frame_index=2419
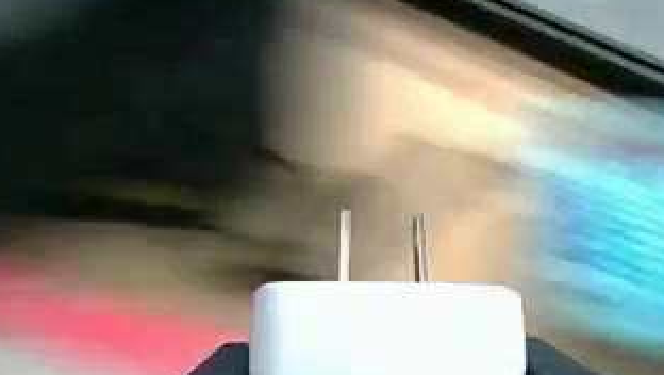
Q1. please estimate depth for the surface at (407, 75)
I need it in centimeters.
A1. 43.2

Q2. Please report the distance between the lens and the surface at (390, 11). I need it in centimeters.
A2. 47.1

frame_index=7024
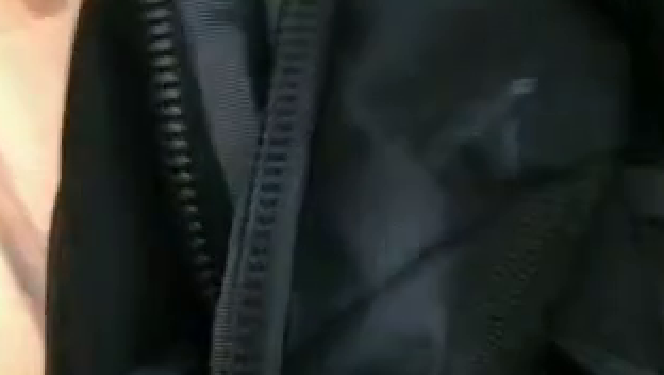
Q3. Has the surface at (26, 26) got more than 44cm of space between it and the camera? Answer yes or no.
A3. no

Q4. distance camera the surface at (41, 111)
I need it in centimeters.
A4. 18.1

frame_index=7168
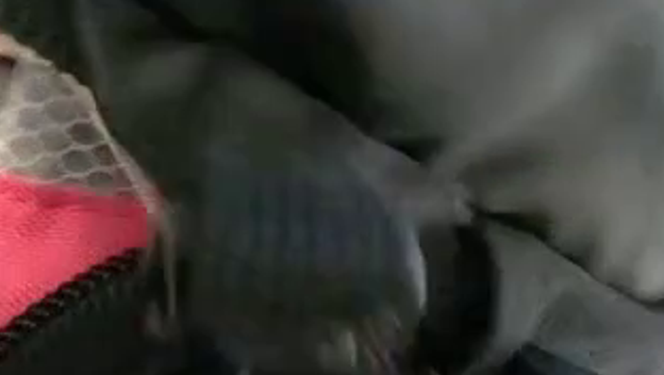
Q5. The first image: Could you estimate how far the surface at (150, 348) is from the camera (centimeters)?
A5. 31.6

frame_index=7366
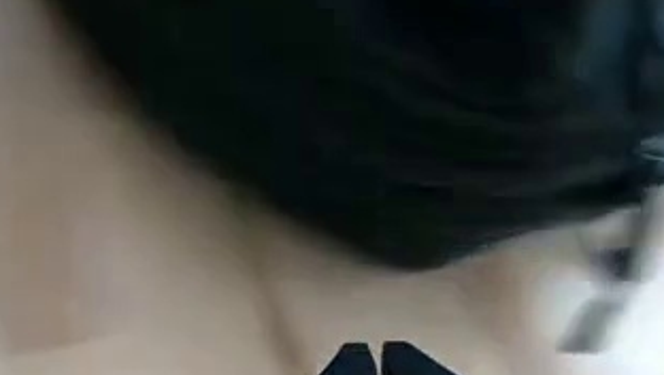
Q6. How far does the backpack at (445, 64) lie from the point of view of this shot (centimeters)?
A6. 21.7

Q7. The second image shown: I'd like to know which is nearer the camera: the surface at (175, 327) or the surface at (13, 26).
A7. surface at (175, 327)

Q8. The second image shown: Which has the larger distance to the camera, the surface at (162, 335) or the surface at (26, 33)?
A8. surface at (26, 33)

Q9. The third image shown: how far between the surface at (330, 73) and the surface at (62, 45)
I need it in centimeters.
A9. 3.6

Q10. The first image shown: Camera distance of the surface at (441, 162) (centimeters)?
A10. 38.6

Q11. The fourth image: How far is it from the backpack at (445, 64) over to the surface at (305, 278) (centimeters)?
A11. 9.7

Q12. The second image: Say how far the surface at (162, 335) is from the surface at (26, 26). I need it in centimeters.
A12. 11.9

